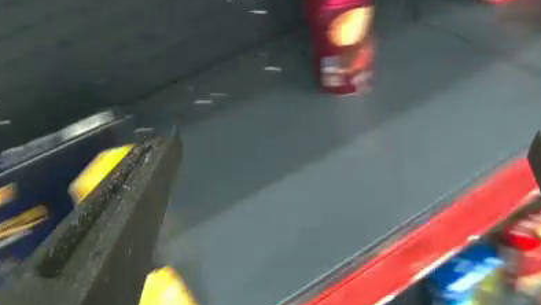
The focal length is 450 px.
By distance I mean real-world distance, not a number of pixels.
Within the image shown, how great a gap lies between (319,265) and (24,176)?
0.800ft

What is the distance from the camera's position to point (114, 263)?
3.45 inches

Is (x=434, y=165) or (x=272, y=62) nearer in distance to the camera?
(x=434, y=165)

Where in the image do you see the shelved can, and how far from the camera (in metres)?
[341,6], 0.459 metres

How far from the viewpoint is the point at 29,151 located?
0.38 m

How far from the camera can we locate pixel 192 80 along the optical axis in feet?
1.71

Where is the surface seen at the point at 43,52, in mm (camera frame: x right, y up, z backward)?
(-206, 90, -442)

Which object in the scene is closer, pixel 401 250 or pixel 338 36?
pixel 401 250

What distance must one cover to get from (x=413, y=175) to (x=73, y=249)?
1.176ft

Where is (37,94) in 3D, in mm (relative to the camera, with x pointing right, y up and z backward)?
(-220, 55, -459)

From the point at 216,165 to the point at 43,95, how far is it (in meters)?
0.18

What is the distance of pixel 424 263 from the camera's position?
371mm

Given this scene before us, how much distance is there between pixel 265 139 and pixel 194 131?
90 mm

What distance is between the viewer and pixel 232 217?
0.41 m

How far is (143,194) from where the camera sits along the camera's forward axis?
102mm

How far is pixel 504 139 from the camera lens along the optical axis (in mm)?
412

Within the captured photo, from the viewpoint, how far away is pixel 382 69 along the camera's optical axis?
54.3 cm

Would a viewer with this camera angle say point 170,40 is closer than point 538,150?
No
